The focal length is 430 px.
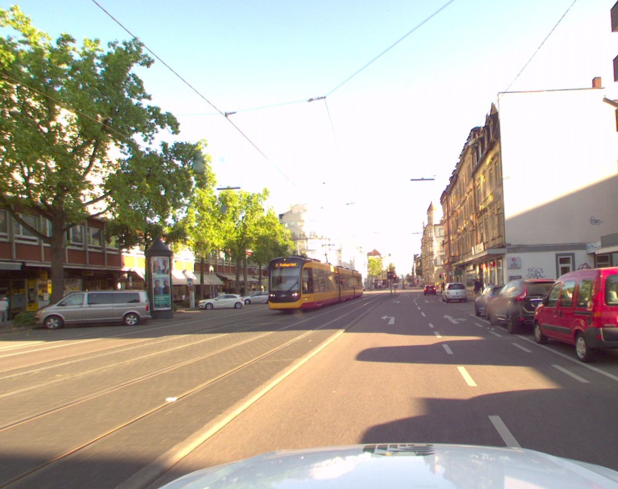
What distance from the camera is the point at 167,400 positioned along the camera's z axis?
22.5 feet

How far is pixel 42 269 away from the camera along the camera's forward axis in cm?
3415

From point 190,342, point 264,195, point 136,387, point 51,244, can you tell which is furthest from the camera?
point 264,195

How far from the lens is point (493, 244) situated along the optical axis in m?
34.8

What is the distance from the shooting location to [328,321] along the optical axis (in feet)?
67.3

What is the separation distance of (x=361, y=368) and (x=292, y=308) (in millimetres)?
17560

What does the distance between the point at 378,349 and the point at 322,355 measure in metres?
1.55

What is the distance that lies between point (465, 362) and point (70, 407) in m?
6.89

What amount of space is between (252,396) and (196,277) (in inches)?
2020

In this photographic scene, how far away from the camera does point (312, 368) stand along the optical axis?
28.4 feet

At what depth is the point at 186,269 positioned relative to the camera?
5434 centimetres

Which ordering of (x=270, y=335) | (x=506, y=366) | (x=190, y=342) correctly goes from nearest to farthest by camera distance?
(x=506, y=366), (x=270, y=335), (x=190, y=342)

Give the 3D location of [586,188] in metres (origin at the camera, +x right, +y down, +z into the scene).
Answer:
(20.96, -4.25, 29.38)

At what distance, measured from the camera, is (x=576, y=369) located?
6.98 meters

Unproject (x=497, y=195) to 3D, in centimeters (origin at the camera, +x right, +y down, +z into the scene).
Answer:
(1496, -379, 3192)

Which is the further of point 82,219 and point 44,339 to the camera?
point 82,219

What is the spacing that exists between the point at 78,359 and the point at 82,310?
12.1 metres

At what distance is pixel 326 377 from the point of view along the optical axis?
782 centimetres

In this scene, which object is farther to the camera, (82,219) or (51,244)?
(51,244)

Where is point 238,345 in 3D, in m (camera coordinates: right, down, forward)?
(-1.98, 3.01, 13.31)

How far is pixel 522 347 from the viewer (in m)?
9.71

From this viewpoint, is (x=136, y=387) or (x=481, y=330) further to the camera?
(x=481, y=330)

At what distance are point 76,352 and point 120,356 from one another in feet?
13.4
